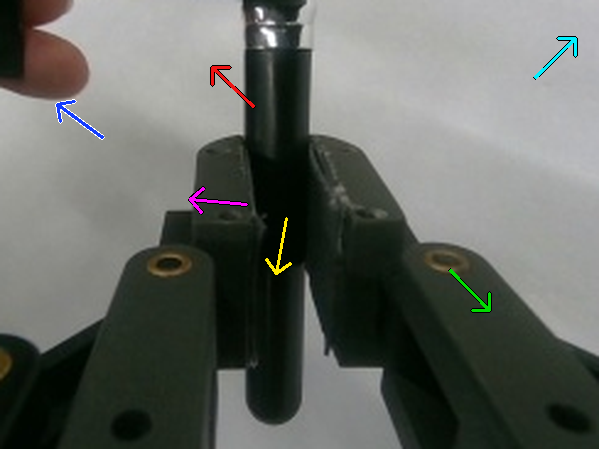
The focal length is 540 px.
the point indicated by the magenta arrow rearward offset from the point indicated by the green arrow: 13cm
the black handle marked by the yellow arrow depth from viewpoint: 9cm
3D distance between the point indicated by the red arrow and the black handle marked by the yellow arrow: 15cm
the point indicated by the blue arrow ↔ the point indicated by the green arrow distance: 24cm
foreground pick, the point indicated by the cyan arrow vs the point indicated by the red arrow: The point indicated by the cyan arrow
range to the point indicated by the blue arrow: 25cm
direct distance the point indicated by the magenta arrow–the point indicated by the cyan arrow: 13cm
